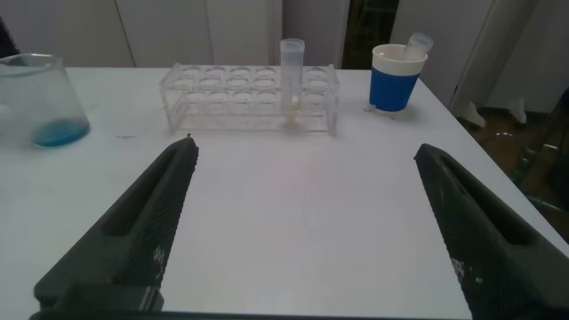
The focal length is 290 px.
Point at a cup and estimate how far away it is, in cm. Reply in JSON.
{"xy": [396, 71], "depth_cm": 40.5}
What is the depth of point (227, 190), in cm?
32.9
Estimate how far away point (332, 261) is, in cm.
26.1
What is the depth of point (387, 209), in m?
0.31
